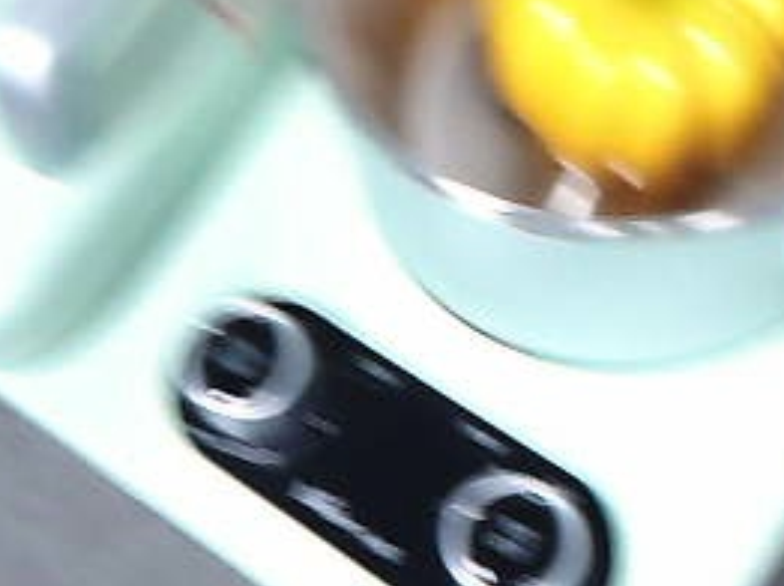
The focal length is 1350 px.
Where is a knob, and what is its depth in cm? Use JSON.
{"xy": [513, 533], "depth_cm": 32.8}
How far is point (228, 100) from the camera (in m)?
0.380
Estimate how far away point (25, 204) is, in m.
0.360
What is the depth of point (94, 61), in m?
0.345
